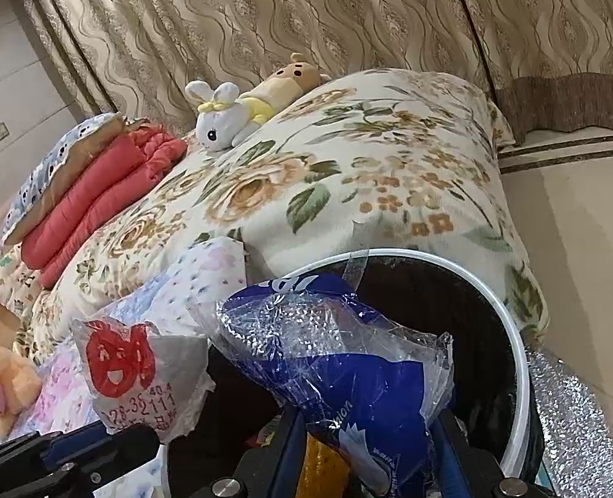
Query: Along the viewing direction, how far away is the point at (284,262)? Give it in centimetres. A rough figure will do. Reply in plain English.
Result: The point at (284,262) lies at roughly 46 centimetres from the camera.
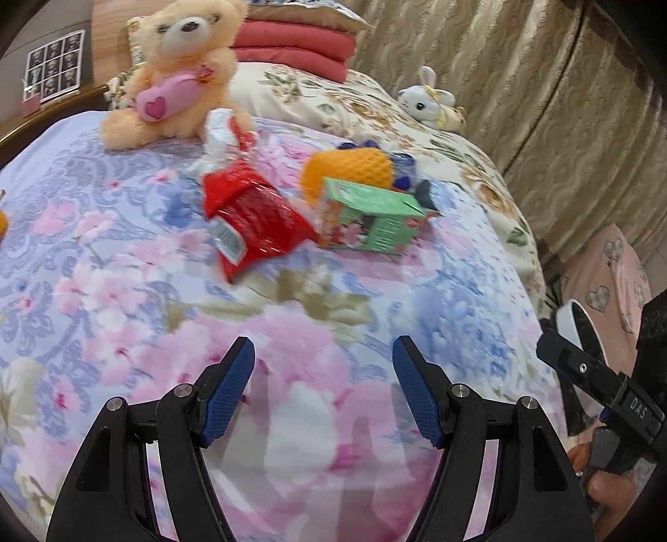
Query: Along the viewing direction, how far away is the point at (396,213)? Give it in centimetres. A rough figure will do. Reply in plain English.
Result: The point at (396,213) lies at roughly 19 centimetres from the camera.
